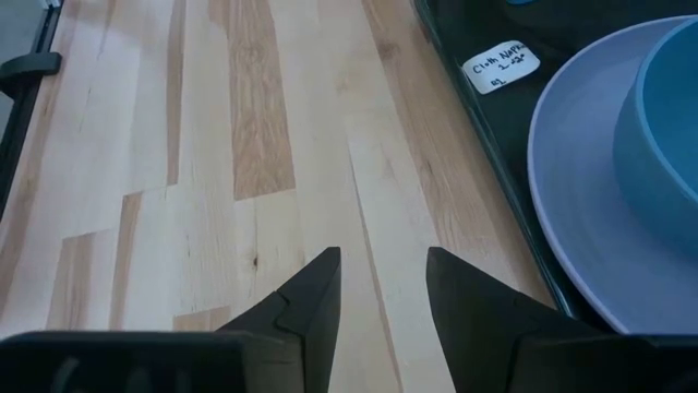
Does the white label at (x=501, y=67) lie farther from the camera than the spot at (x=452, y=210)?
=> Yes
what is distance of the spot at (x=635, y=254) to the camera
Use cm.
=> 19.5 centimeters
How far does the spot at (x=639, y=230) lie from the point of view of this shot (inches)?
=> 7.9 inches
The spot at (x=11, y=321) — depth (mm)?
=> 229 millimeters
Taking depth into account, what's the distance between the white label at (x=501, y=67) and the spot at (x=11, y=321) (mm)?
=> 391 millimeters
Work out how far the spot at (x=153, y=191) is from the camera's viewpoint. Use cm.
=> 26.8 centimeters
